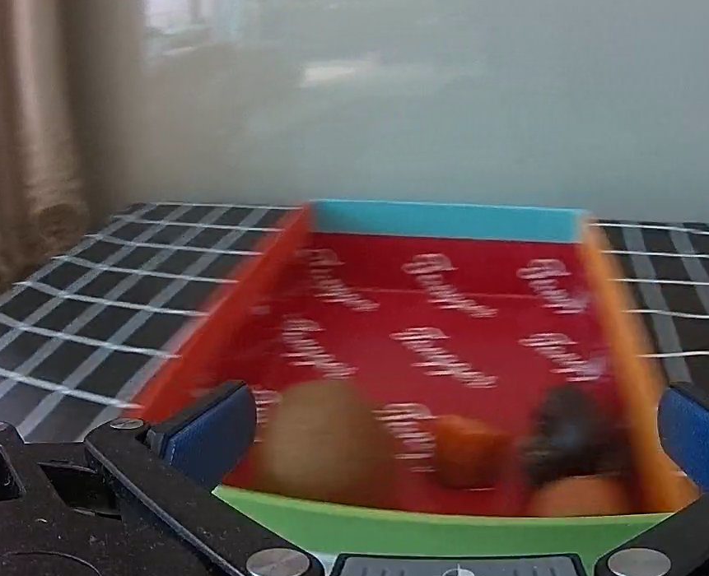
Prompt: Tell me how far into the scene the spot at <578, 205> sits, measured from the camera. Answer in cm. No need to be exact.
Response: 51 cm

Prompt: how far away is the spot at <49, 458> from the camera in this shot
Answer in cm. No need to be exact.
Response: 9 cm

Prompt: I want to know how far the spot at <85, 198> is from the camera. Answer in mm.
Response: 661 mm

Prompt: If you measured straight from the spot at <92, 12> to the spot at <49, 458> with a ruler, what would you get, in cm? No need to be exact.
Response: 61 cm

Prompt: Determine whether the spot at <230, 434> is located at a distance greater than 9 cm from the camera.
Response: yes

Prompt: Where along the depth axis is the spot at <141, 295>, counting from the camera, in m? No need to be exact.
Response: 0.40 m

